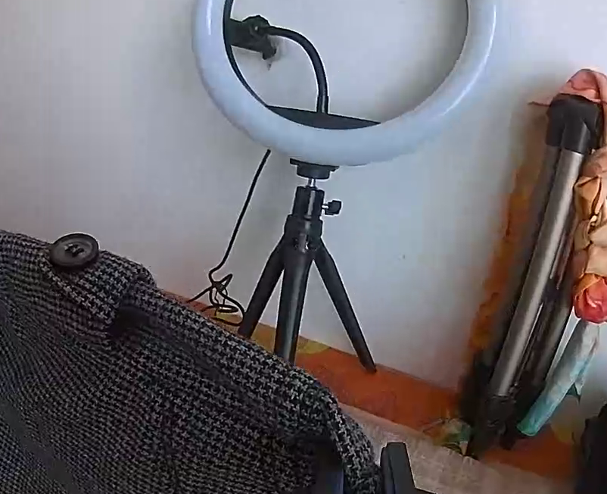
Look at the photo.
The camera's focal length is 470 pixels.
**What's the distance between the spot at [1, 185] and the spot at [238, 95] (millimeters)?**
Approx. 754 millimeters

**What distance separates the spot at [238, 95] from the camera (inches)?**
Approx. 14.3 inches

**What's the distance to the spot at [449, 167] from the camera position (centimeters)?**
Approx. 37.5 centimeters

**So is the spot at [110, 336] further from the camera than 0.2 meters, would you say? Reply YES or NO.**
NO

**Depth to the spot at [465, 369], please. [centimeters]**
Approx. 40.6 centimeters

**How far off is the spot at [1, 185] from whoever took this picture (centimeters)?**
Approx. 83.8 centimeters

